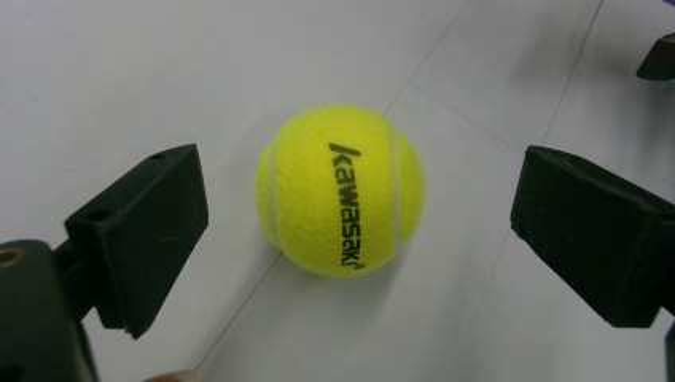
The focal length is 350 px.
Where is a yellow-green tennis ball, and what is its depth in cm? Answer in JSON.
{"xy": [341, 179], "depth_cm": 10.8}
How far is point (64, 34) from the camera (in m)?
0.182
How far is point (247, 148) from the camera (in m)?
0.176
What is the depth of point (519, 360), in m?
0.159
